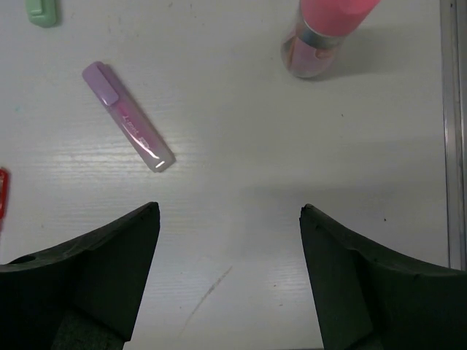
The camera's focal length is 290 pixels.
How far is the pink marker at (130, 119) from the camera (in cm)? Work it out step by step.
Real span ≈ 11.8 cm
Endpoints: (91, 65), (166, 168)
Apparent span = √((166 - 91)² + (168 - 65)²) = 127 px
Distance from the camera = focal length · real span / apparent span = 290 · 11.8 / 127 = 26.9 cm
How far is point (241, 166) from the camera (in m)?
0.275
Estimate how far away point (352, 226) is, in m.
0.275
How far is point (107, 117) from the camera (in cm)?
27.7
